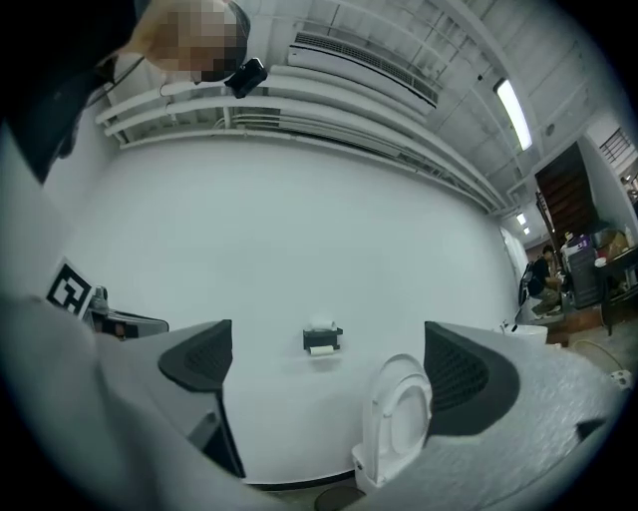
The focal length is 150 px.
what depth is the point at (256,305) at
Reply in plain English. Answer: The point at (256,305) sits 66.3 centimetres from the camera.
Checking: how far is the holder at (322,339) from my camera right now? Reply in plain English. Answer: The image puts the holder at (322,339) at a depth of 62.2 centimetres.
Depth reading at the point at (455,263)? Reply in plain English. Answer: From the lens, the point at (455,263) is about 113.5 centimetres away.
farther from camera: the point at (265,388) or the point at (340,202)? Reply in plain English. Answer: Comparing the point at (265,388) with the point at (340,202), the object at greater depth is the point at (340,202).
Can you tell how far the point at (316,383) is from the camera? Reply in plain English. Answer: The range from the camera to the point at (316,383) is 58.5 centimetres.
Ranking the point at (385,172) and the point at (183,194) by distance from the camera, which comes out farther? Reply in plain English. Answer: Of the point at (385,172) and the point at (183,194), the one farther from the camera is the point at (385,172).
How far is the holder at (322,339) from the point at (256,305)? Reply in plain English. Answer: The straight-line distance between the holder at (322,339) and the point at (256,305) is 34.3 centimetres.
